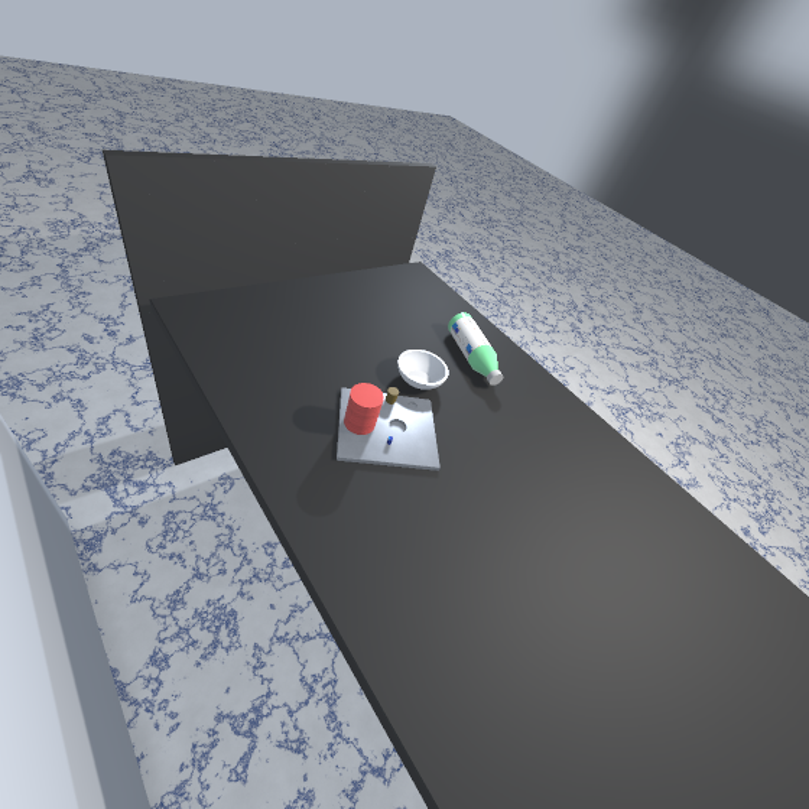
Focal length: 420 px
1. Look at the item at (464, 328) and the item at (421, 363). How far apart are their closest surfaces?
Approx. 7.4 cm.
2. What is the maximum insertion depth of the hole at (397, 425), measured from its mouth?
Approx. 0.7 cm.
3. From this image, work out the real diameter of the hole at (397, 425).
Approx. 3.1 cm.
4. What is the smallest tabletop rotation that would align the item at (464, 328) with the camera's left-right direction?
Approx. 71°.
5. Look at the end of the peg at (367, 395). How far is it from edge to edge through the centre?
Approx. 5.3 cm.
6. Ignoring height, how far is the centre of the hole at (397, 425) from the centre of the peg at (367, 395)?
Approx. 6.6 cm.
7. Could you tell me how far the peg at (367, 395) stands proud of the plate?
Approx. 6.6 cm.
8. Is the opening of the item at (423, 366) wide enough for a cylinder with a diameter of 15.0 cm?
Nope.
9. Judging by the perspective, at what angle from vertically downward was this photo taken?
Approx. 46°.
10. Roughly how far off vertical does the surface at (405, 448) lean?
Approx. 90°.
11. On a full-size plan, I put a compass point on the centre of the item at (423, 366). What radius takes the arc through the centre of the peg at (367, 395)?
Approx. 17.7 cm.
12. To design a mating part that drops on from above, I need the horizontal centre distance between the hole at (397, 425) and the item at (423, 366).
Approx. 14.0 cm.
